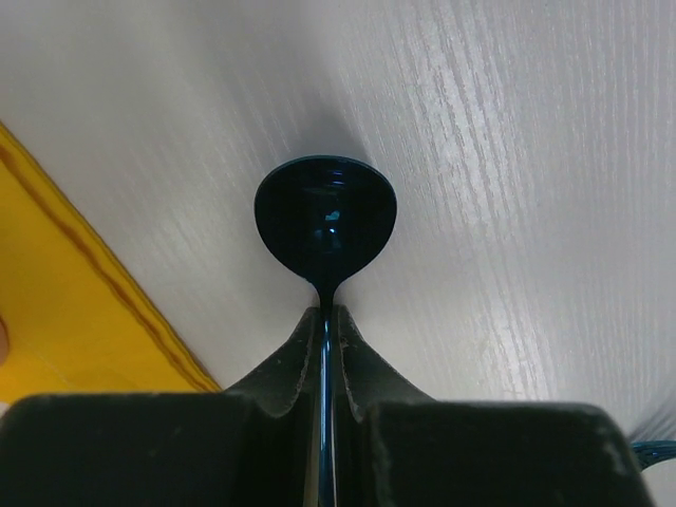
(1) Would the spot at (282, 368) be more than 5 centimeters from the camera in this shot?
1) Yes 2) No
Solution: 1
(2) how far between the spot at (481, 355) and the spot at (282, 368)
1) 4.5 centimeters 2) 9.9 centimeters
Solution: 2
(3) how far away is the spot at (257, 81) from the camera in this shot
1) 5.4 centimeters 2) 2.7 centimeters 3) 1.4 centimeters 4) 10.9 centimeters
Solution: 4
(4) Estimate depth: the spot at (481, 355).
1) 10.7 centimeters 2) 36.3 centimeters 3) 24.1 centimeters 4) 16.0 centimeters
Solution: 4
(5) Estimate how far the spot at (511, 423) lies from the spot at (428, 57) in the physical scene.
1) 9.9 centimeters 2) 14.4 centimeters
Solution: 1
